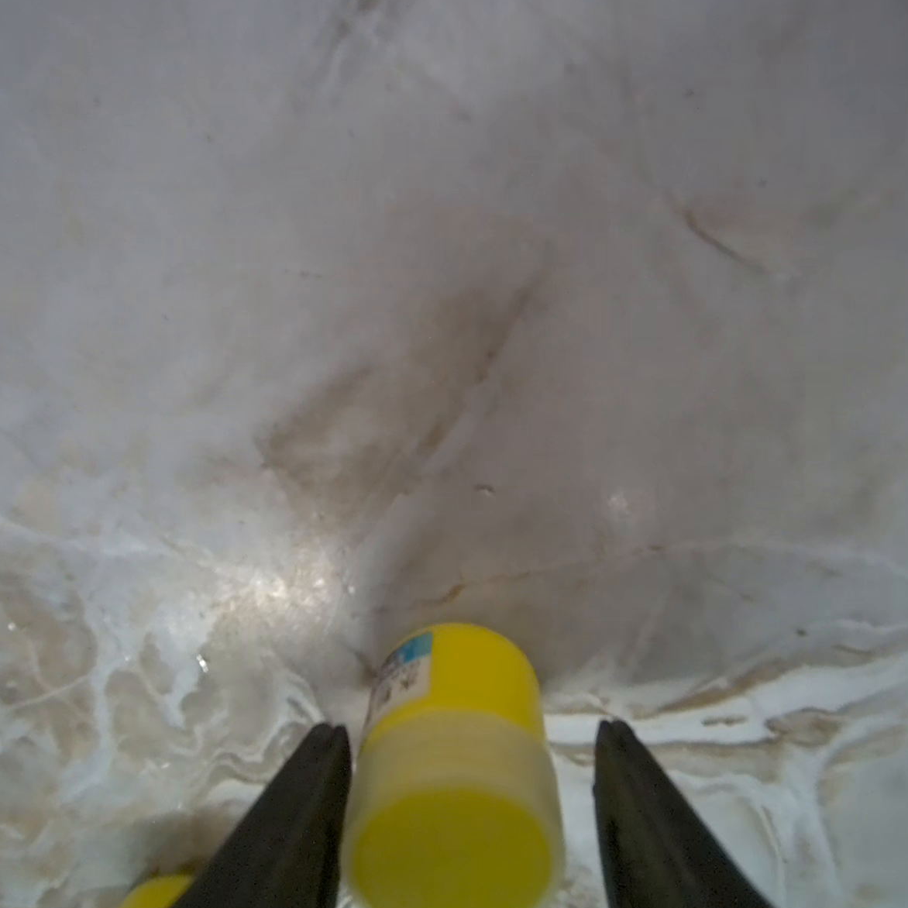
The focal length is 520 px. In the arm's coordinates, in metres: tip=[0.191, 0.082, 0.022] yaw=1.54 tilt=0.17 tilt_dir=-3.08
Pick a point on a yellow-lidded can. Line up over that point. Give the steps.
Yellow-lidded can: pixel (455, 850)
Going straight down, the gripper lands at: (476, 748)
Error right in the image ≈ -0.003 m
Error up in the image ≈ 0.000 m
Image right, in the arm's axes = (cos(yaw), sin(yaw)) = (cos(1.54), sin(1.54)) = (0.031, 1.000)
Image up, in the arm's axes = (-sin(yaw), cos(yaw)) = (-1.000, 0.031)
Move = error right * image right + error up * image up = -0.003 * (0.031, 1.000) + 0.000 * (-1.000, 0.031) = (0.000, -0.003) m
Target = tip + move = (0.191, 0.082) + (0.000, -0.003) = (0.191, 0.079) m
Length of the move = sqrt(0.000^2 + (-0.003)^2) = 0.003 m
Lined up before moving (within 0.02 m)? 0.003 < 0.02, so yes
